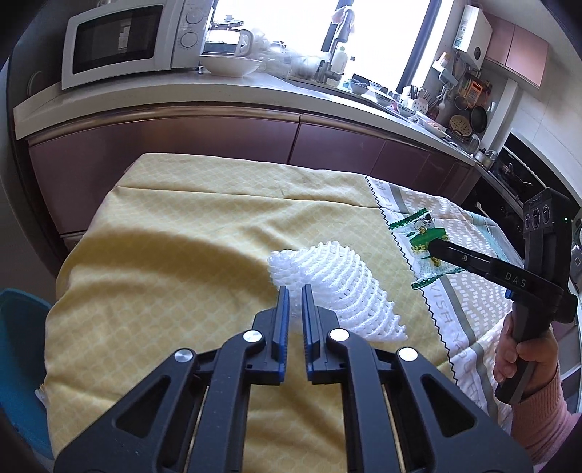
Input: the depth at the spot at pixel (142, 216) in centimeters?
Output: Roughly 18.4 centimetres from the viewpoint.
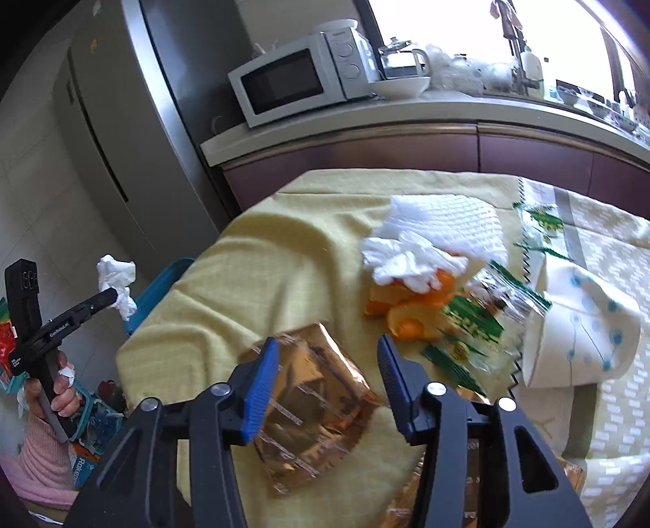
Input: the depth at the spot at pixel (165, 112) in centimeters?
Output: Roughly 48.9 centimetres from the viewpoint.
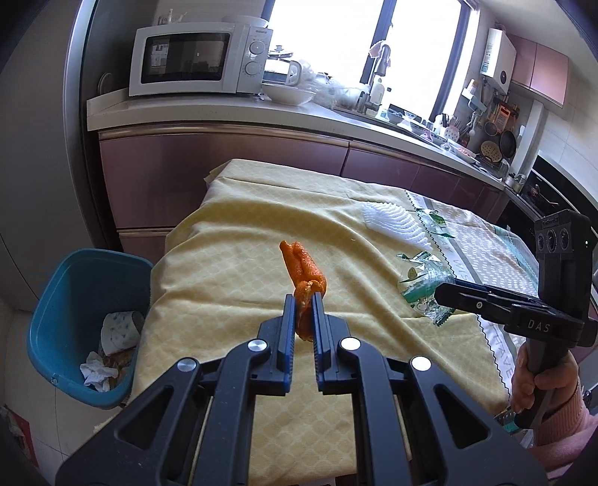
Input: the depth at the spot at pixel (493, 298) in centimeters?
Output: Roughly 12.5 centimetres from the viewpoint.
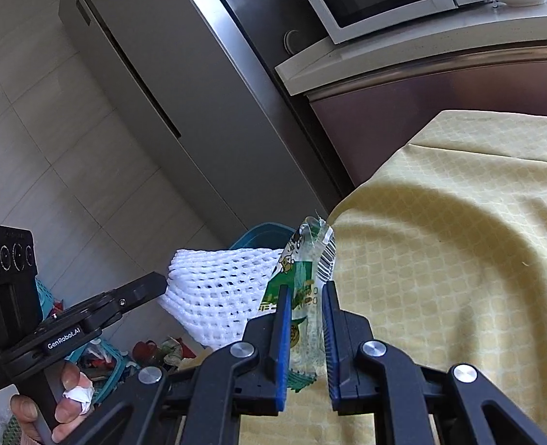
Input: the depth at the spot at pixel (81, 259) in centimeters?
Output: Roughly 120.4 centimetres from the viewpoint.
